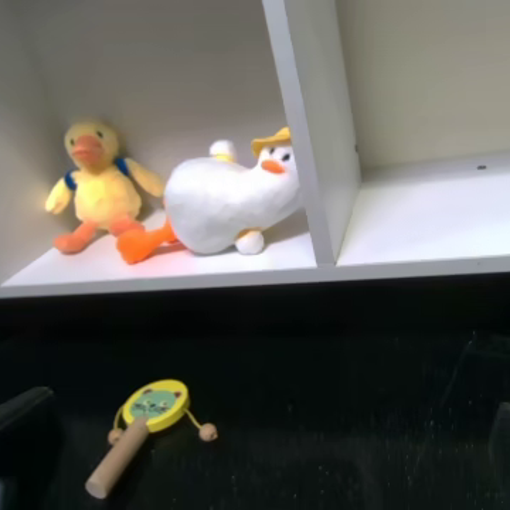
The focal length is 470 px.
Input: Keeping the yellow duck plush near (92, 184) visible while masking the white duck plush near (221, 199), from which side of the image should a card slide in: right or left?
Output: Right
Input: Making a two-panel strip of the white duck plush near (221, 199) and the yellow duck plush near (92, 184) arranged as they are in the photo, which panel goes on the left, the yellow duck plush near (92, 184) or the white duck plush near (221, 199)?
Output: The yellow duck plush
